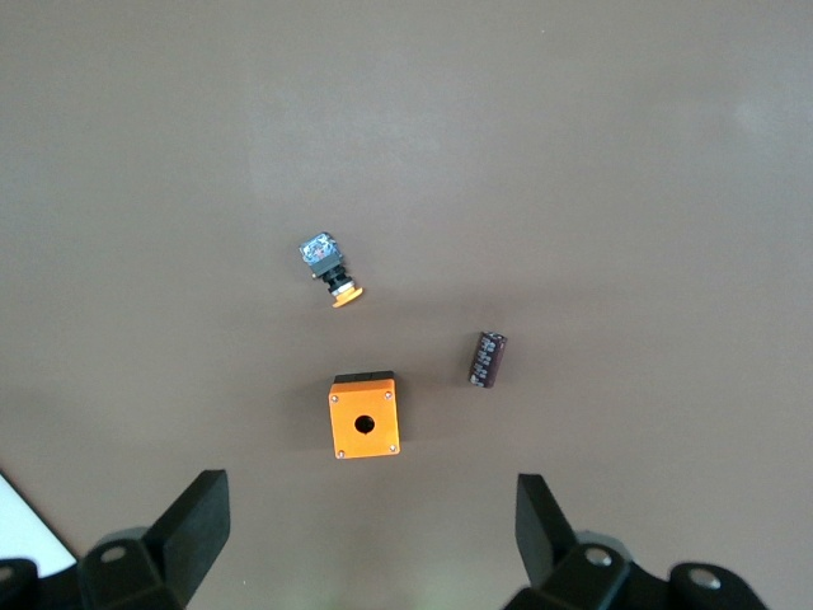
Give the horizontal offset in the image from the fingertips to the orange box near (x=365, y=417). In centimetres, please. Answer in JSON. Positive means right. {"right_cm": -3.6}
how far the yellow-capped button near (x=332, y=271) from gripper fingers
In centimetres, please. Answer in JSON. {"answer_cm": 39.7}
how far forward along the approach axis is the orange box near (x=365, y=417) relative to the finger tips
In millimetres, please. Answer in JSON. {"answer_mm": 379}
